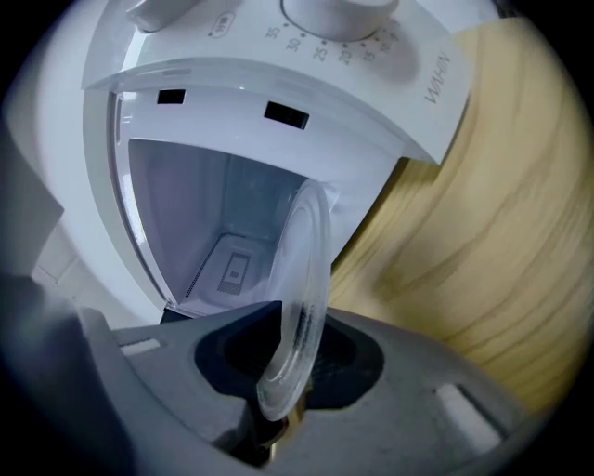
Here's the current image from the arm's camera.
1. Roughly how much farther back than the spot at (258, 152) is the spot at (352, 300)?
About 2.0in
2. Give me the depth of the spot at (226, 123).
About 2.5in
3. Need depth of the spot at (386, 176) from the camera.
About 3.5in
